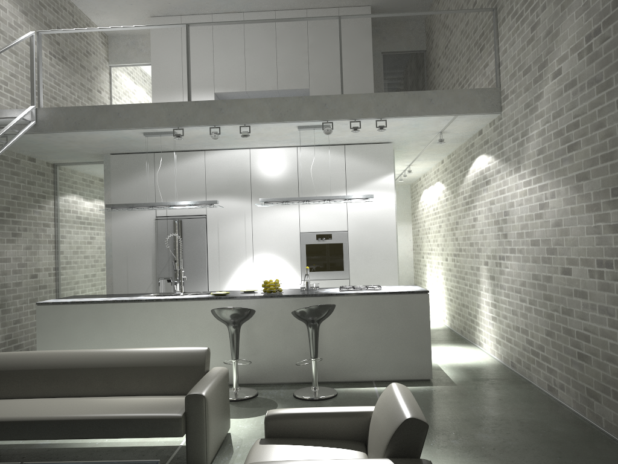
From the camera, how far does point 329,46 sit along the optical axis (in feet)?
33.0

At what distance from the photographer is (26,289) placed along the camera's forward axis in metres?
7.78

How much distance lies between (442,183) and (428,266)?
236 centimetres

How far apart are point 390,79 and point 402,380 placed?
272 inches

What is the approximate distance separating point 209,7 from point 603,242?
8292mm

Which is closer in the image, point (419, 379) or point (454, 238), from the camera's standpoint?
point (419, 379)

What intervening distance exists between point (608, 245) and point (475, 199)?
11.8ft

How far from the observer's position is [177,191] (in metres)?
7.93

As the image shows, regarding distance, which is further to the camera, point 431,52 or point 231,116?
point 431,52

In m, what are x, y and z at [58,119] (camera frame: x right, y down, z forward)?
(-3.04, -1.37, 6.50)

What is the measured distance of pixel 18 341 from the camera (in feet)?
24.7

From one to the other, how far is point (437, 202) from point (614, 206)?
20.9 ft

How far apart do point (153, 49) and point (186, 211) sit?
13.4 feet

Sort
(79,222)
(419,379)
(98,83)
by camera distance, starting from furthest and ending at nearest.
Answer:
1. (98,83)
2. (79,222)
3. (419,379)

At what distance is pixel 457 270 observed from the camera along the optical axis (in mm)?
8740

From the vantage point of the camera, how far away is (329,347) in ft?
19.3

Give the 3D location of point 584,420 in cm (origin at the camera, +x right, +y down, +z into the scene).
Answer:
(226, 154, 439)

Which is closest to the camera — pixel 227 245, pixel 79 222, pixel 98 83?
pixel 227 245

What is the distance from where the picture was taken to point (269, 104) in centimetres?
640

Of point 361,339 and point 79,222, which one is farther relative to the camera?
point 79,222

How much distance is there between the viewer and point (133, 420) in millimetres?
3541

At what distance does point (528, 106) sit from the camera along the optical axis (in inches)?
214

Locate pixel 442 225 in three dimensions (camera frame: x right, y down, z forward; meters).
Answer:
(2.45, -0.12, 9.84)
